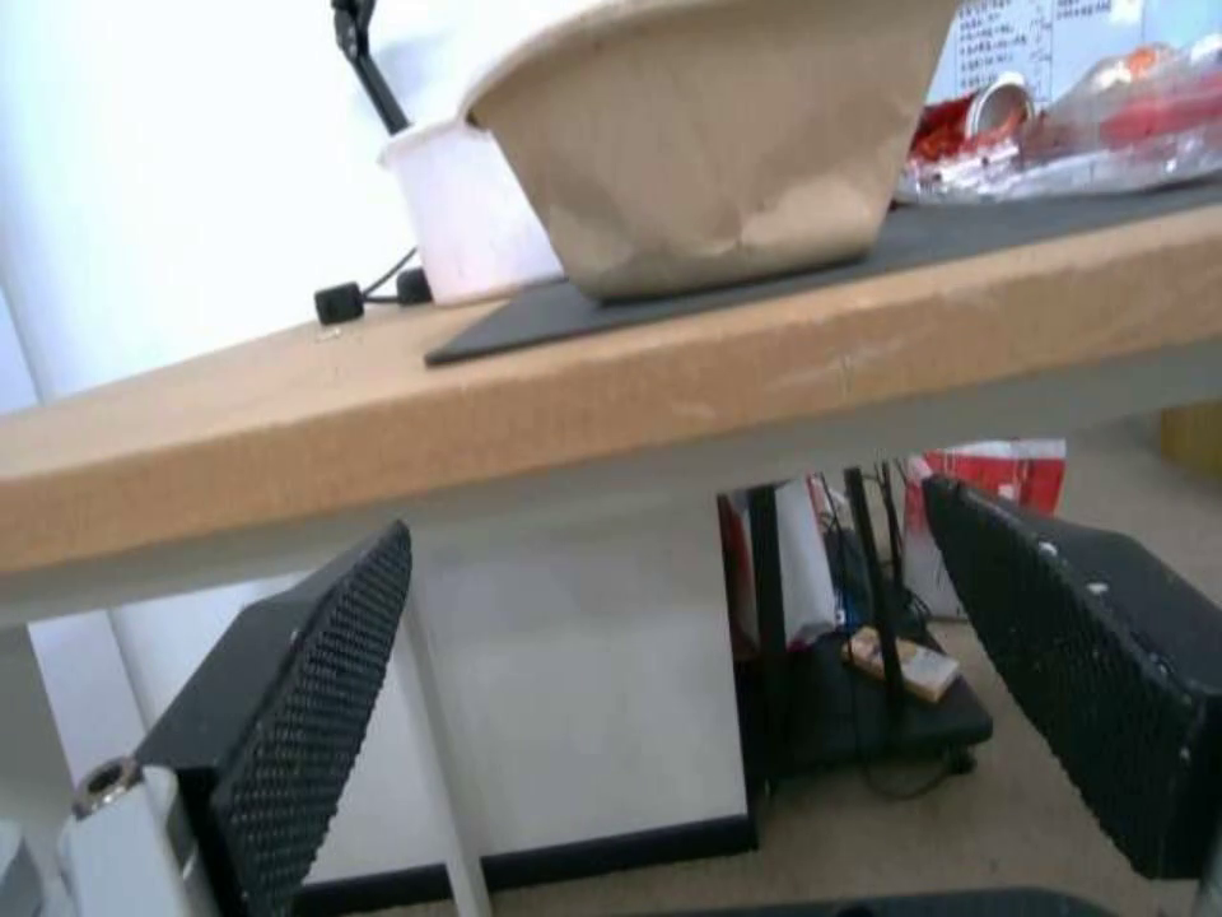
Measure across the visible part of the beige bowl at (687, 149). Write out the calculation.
True size ≈ 13.5 cm
Opposite edges: (503, 149), (906, 149)
Apparent size = 906 − 503 = 403 px
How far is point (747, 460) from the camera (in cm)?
17.6
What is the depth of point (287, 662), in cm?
8.1
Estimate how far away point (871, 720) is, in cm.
106.1
